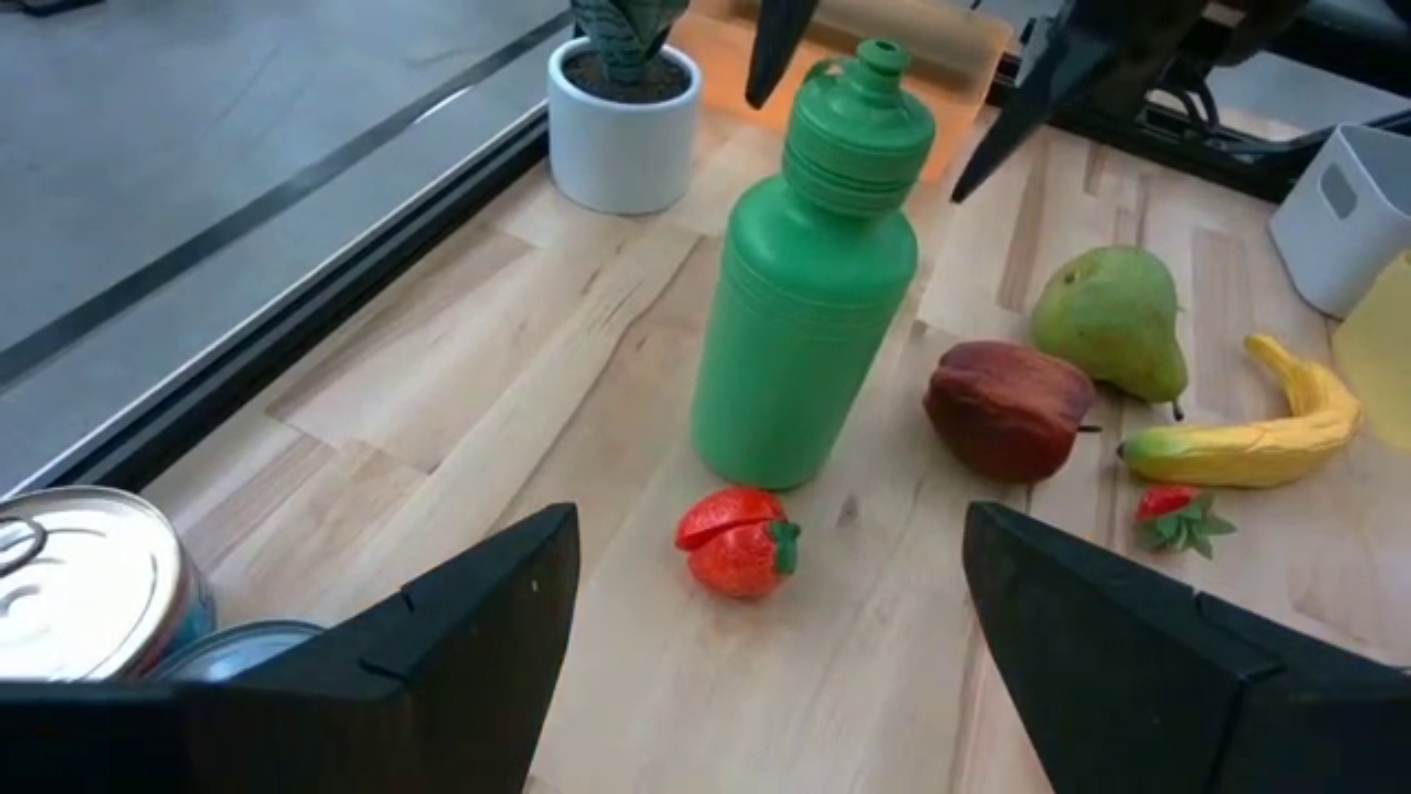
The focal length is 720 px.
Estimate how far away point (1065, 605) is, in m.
0.080
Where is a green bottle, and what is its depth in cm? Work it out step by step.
Position in the image: (821, 239)
Edges: (726, 245), (909, 281)
Span in pixels = √((909 − 726)² + (281 − 245)²) = 187 px
True span ≈ 6.7 cm
Depth = focal length × true span ÷ span in pixels = 720 × 6.7 ÷ 187 = 25.8 cm
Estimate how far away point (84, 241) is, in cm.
151.9
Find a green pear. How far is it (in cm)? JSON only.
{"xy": [1105, 312], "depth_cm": 38.7}
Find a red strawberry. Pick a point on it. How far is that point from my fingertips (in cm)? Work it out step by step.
Where the fingertips would meet: pixel (777, 528), depth ≈ 11.0 cm
Red strawberry: pixel (1178, 526), depth ≈ 33.6 cm
Forward = object depth − fingertip depth = 33.6 − 11.0 = 22.6 cm
Right of the fingertips ≈ 21.2 cm
Down from the fingertips ≈ 3.9 cm
Total distance = √(forward² + right² + down²) = √(22.6² + 21.2² + 3.9²) = 31.2 cm
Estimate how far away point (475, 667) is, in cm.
7.0
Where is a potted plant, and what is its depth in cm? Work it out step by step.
Position in the image: (625, 80)
Edges: (550, 106), (697, 106)
Span in pixels = 697 − 550 = 147 px
True span ≈ 8.8 cm
Depth = focal length × true span ÷ span in pixels = 720 × 8.8 ÷ 147 = 43.1 cm
